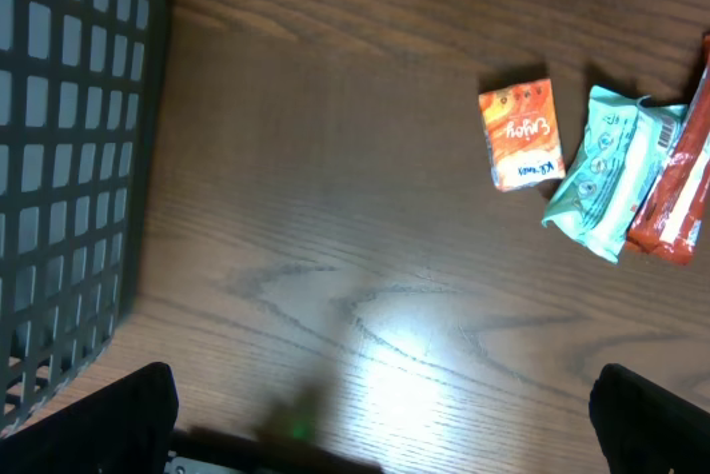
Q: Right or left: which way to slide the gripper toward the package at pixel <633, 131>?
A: Right
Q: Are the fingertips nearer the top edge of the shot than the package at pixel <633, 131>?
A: No
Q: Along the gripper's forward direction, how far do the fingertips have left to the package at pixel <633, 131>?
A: 251 mm
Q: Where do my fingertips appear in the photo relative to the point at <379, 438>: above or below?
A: Above
